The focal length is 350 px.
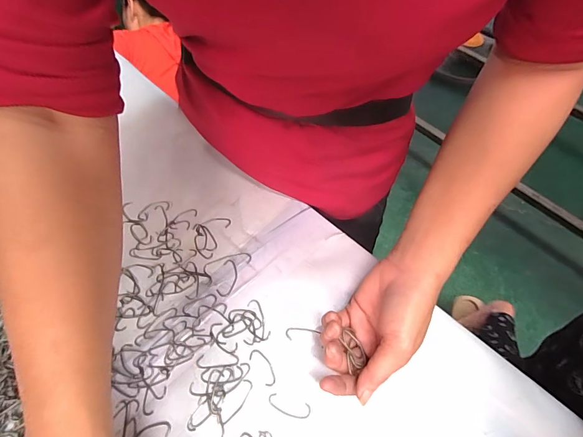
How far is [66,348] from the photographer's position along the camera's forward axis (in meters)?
0.20

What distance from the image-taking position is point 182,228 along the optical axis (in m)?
0.39

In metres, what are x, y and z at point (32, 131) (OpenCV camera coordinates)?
(-0.151, -0.051, 0.204)

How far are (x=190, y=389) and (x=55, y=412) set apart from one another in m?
0.13

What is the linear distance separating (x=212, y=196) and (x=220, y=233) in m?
0.05

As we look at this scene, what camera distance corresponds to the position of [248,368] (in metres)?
0.31

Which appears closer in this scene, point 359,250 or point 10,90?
point 10,90

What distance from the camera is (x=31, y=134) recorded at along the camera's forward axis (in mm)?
204

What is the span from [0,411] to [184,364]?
6.02 inches

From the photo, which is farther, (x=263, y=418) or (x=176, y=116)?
(x=176, y=116)

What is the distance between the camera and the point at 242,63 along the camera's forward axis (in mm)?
269

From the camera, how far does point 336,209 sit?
40.2cm

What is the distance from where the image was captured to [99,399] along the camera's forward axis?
0.668ft

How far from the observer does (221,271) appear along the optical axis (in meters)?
0.36

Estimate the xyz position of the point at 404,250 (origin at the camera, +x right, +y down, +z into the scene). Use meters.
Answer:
(0.094, 0.027, 0.291)

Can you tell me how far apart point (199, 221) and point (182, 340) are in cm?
12.8

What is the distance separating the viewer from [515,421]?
0.937 feet

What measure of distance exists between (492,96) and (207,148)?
31.3 cm

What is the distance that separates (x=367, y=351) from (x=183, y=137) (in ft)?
1.09

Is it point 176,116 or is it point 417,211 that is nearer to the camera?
point 417,211

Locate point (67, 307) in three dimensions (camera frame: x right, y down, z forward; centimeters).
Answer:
(-12.8, 5.1, 20.1)

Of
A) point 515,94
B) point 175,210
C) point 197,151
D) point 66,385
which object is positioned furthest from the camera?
point 197,151

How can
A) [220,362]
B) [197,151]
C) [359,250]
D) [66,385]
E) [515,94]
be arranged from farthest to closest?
1. [197,151]
2. [359,250]
3. [220,362]
4. [515,94]
5. [66,385]
